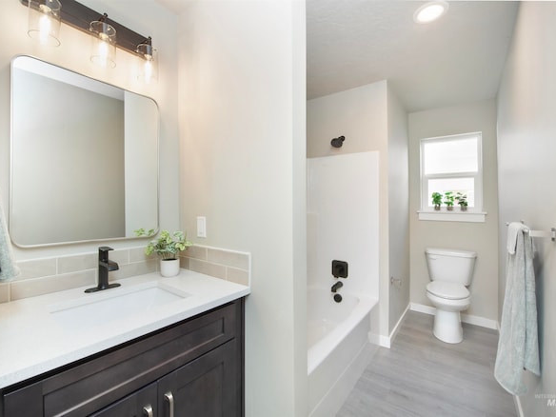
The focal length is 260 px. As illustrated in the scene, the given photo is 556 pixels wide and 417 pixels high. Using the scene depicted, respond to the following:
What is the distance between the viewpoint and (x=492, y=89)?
255 centimetres

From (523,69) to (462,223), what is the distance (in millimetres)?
1938

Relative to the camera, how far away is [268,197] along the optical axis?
48.0 inches

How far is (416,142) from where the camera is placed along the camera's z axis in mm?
3167

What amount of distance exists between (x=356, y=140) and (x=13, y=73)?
240 centimetres

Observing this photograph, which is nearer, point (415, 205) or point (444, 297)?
point (444, 297)

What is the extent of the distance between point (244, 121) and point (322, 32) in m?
0.97

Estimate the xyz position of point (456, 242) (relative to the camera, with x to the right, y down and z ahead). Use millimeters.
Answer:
(2041, 385, 2943)

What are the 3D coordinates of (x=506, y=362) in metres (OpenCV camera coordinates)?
(0.99, 0.66, 1.11)

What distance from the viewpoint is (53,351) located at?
71cm

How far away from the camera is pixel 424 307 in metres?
3.12

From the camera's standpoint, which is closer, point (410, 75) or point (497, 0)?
point (497, 0)

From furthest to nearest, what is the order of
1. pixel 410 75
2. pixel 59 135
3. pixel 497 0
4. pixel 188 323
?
pixel 410 75
pixel 497 0
pixel 59 135
pixel 188 323

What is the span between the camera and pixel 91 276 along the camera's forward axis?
1.28m

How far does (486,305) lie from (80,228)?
374cm

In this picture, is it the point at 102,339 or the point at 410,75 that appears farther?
the point at 410,75

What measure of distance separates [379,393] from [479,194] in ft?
7.79

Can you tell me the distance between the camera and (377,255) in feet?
7.98

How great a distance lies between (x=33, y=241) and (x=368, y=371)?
2343 millimetres

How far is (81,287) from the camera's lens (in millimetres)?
1249

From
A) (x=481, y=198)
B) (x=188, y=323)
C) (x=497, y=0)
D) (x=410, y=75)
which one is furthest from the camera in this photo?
(x=481, y=198)

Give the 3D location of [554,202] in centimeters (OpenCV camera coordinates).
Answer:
(100, -2, 93)

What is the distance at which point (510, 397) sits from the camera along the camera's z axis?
1774 millimetres
